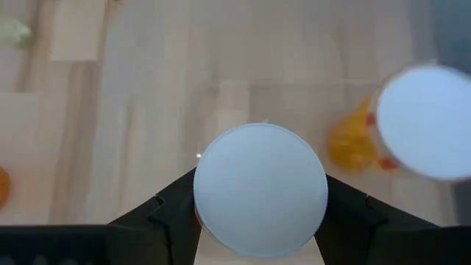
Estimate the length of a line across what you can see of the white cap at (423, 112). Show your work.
Real span ≈ 4.2 cm
Opposite edges: (423, 66), (423, 174)
Span in pixels = 174 − 66 = 108 px
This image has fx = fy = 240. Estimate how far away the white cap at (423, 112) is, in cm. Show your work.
Depth = focal length × real span / span in pixels = 240 × 4.2 / 108 = 9.3 cm
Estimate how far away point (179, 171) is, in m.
0.16
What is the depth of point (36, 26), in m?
0.19
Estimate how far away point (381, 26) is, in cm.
17.2
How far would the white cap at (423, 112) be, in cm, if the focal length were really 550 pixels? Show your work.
Depth = focal length × real span / span in pixels = 550 × 4.2 / 108 = 21.4 cm
